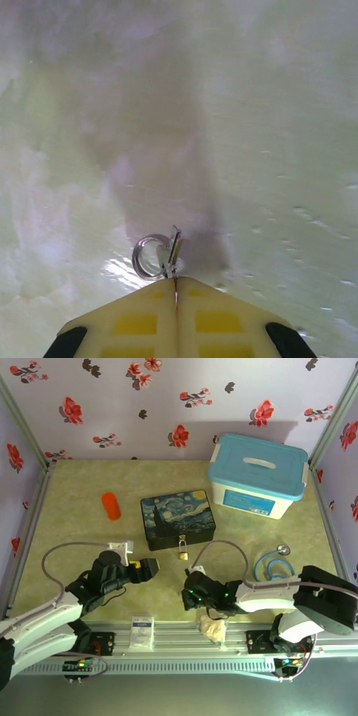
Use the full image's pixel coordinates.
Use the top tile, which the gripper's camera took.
Taking depth into account, the key at (171, 252) and the point at (224, 257) are 1.8 centimeters apart.
Taking depth into account, the point at (303, 194) and the point at (246, 188) are 1.7 centimeters apart.
Taking depth into account, the point at (15, 38) and the point at (135, 170) are 9.7 centimeters apart.
Taking depth into account, the point at (289, 259) and the point at (304, 141) are 3.6 centimeters apart.
The camera depth at the key at (171, 252) is 10.1 centimeters.
